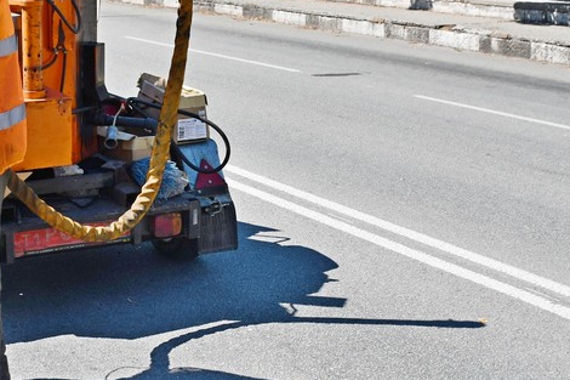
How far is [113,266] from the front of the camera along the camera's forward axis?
232 inches

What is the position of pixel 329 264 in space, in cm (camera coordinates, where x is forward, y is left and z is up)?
(607, -24, -42)

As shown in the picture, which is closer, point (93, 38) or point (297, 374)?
point (297, 374)

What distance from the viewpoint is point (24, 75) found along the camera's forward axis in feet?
16.3

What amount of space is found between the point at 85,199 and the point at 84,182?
0.12 m

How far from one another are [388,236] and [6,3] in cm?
324

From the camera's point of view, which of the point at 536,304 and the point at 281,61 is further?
the point at 281,61

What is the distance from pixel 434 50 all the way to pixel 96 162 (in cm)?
1230

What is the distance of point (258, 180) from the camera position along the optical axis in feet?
26.2

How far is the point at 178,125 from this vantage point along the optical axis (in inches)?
226

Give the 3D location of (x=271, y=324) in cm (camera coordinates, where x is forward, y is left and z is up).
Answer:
(516, 7, -65)

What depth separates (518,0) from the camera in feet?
70.2

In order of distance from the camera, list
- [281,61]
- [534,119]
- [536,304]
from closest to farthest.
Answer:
[536,304] → [534,119] → [281,61]

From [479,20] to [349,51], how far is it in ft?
13.3

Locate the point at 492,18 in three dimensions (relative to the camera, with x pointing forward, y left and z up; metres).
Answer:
(19.89, -3.72, 3.08)

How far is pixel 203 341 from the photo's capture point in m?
4.92

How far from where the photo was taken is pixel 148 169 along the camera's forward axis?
5.51 meters

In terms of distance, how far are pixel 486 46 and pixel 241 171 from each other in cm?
970

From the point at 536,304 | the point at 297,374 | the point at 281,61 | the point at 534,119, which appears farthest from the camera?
the point at 281,61

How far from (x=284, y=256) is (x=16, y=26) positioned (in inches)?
83.2

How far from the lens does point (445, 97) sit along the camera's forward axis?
12.1m

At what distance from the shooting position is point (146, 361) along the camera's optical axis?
4703 millimetres
